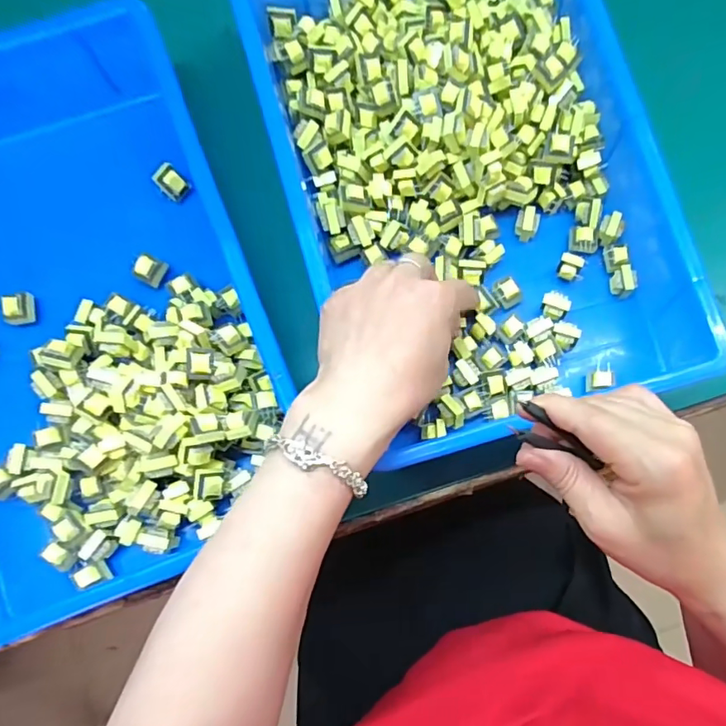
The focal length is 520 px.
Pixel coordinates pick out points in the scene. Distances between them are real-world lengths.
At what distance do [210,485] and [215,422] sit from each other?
0.041 meters

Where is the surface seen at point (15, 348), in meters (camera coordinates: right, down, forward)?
(-0.243, -0.004, 0.431)

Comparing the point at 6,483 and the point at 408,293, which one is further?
the point at 6,483

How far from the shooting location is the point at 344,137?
413mm

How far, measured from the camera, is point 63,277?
485 millimetres

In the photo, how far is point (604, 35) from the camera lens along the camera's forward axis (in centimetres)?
38.5

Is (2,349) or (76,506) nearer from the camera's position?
(76,506)

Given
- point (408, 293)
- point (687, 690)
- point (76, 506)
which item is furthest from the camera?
point (76, 506)

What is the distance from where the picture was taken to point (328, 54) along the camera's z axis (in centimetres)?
42.7

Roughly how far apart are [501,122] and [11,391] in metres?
0.394

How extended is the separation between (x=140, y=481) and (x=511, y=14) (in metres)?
0.417

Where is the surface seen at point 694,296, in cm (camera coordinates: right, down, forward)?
(21.7, -4.4, 32.1)

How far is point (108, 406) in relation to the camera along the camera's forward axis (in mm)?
364

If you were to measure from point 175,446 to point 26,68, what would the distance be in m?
0.285

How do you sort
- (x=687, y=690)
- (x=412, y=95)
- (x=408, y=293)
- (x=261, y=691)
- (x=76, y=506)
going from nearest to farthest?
(x=687, y=690) < (x=261, y=691) < (x=408, y=293) < (x=76, y=506) < (x=412, y=95)

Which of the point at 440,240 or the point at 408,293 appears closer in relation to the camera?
the point at 408,293

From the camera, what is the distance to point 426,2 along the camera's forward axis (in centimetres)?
43.8

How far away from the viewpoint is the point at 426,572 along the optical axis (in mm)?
501

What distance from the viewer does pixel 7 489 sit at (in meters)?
0.373

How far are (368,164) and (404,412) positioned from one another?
0.675ft

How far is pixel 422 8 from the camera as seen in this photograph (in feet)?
1.430

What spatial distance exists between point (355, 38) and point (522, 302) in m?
0.222

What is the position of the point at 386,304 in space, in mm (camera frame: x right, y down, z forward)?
(16, -30, 298)
